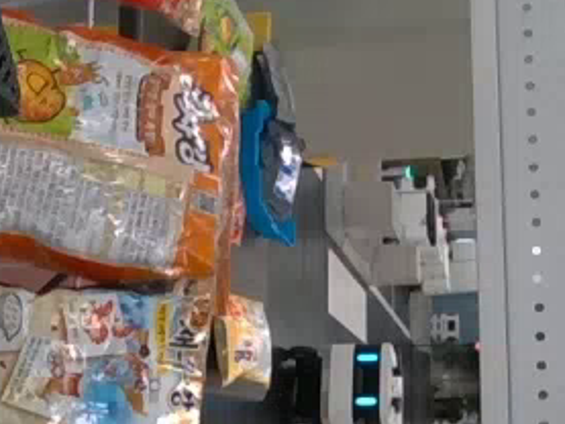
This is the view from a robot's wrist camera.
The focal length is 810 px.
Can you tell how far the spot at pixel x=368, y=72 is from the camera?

~2.00 meters

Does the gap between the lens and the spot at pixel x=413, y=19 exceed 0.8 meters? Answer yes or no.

yes

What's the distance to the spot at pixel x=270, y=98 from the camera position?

~1.81 meters

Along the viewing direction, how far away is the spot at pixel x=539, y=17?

~0.47 meters

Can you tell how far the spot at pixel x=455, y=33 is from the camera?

~1.81 meters

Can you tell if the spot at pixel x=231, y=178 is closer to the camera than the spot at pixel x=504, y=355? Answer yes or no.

no

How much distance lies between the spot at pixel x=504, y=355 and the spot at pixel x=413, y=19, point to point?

~1.49 meters

